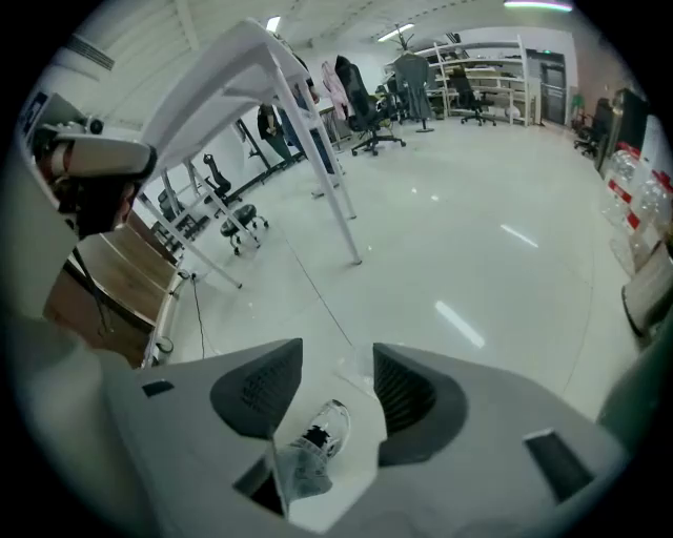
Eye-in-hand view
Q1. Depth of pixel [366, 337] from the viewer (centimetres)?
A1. ~44 cm

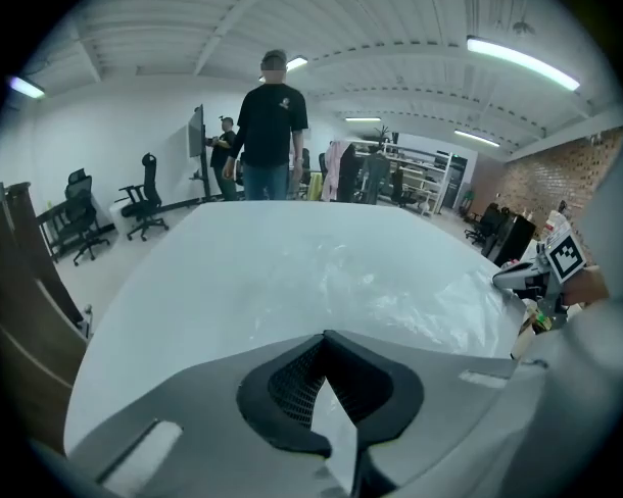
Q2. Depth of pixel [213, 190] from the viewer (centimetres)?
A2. ~304 cm

